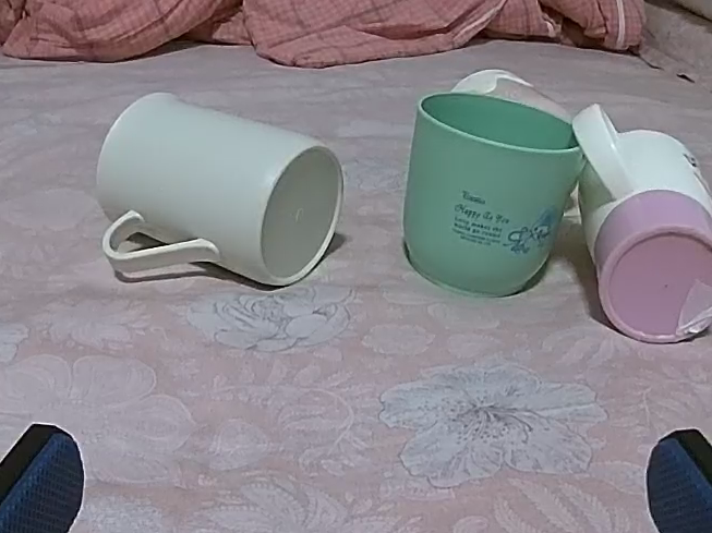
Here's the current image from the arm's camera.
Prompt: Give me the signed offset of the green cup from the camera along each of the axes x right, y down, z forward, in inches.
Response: (2.5, -1.1, 12.2)

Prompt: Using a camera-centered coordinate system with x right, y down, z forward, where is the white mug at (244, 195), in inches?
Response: (-2.0, -0.7, 11.8)

